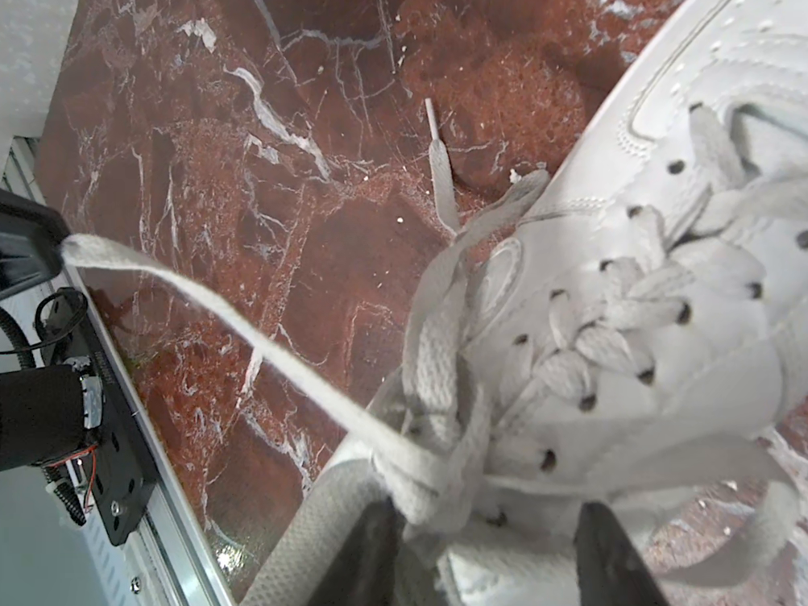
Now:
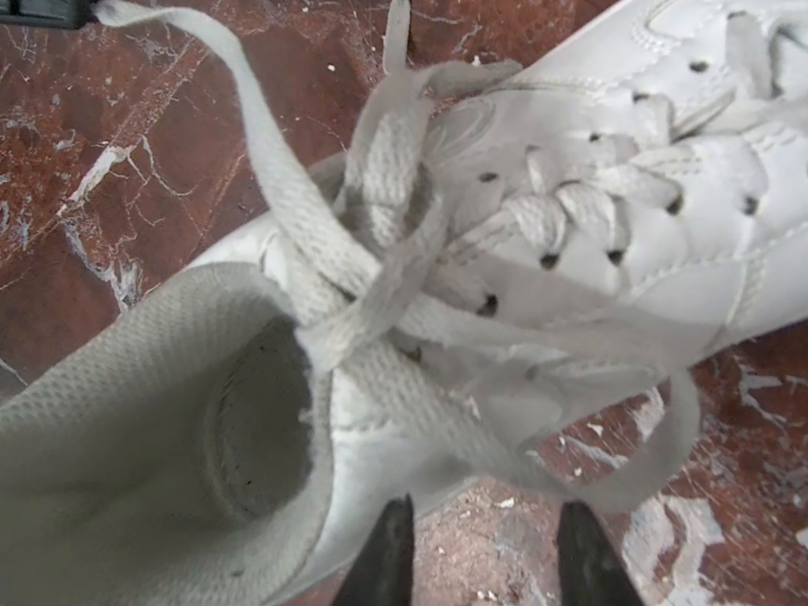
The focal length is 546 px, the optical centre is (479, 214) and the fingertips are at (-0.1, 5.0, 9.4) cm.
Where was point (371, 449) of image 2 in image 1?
[495, 602]
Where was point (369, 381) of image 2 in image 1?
[473, 554]
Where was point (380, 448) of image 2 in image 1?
[502, 599]
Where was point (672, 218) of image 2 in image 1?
[685, 328]
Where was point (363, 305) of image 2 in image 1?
[444, 504]
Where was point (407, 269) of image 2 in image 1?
[464, 471]
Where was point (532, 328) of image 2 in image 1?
[591, 467]
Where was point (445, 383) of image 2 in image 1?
[533, 535]
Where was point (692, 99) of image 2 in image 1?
[676, 204]
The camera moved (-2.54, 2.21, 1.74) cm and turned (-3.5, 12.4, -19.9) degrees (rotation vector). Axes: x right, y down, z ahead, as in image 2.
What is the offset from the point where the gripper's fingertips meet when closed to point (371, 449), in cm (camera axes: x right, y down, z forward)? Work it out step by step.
Same point in image 1: (495, 602)
Lens distortion: small, but non-square pixels can throw off triangulation
Depth ~ 9.2 cm
Right of the camera ~ -1.8 cm
Down from the camera ~ 3.7 cm
Offset = (right, down, depth) - fingertips = (-1.8, 3.7, 9.2) - (-0.1, 5.0, 9.4) = (-1.7, -1.3, -0.2) cm
Between the fingers? maybe
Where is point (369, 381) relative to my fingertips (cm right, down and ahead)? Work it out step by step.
Same point in image 1: (473, 554)
Lens distortion: small
With the camera's turn undone = (473, 554) rotated by (3.5, -12.4, 19.9) degrees = (244, 482)
Disparity in x = 244 - 369 = -125 px
Pixels from centre = 244 - 479 = -235 px
Depth = (focal length * move right - pixels from centre * move ahead) / disparity = (546 * (-2.54) - (-235) * 1.74) / (-125) = (-1386.84 - (-408.9)) / (-125) = -977.94 / (-125) = 7.8 cm
Right of the camera ~ -1.6 cm
Down from the camera ~ 2.2 cm
Offset = (right, down, depth) - fingertips = (-1.6, 2.2, 7.8) - (-0.1, 5.0, 9.4) = (-1.5, -2.8, -1.6) cm
Between the fingers? no
